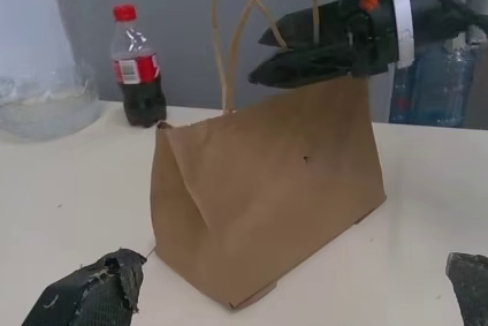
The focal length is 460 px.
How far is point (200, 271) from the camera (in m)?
0.353
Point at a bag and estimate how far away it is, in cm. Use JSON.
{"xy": [259, 183], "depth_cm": 34.7}
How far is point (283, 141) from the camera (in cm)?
35.7
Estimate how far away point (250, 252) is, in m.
0.346
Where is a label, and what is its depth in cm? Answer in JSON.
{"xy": [138, 70], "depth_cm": 59.9}
